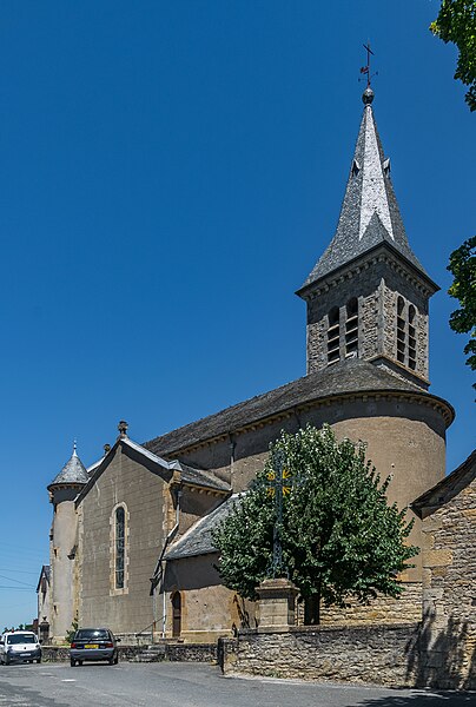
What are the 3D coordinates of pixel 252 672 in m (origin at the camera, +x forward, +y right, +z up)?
(16.75, 0.33, -7.21)

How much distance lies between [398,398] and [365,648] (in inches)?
543

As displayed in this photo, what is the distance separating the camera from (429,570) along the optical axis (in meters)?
15.0

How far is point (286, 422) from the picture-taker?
101 feet

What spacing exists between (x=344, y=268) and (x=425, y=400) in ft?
46.5

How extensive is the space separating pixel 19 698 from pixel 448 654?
8126 mm

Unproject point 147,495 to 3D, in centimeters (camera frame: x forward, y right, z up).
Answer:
(3306, -402, -634)

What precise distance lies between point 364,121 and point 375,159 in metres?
3.19

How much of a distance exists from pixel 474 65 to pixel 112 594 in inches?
1158

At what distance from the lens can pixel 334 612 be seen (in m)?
24.2

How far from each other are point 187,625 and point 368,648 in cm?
1484

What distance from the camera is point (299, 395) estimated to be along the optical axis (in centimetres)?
3222

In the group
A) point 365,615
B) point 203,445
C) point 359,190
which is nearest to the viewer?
point 365,615

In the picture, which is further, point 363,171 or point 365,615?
point 363,171

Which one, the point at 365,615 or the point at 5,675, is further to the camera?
the point at 365,615

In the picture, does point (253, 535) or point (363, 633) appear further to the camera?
point (253, 535)

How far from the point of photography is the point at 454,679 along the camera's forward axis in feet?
45.4

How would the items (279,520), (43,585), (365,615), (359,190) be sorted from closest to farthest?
1. (279,520)
2. (365,615)
3. (359,190)
4. (43,585)

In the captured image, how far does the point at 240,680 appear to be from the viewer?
16.1 meters

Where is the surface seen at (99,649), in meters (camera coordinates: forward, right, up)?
(23.42, -4.38, -9.37)

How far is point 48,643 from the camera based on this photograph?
42.2m

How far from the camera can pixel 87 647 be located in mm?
23484

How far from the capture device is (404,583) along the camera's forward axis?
24.1 meters
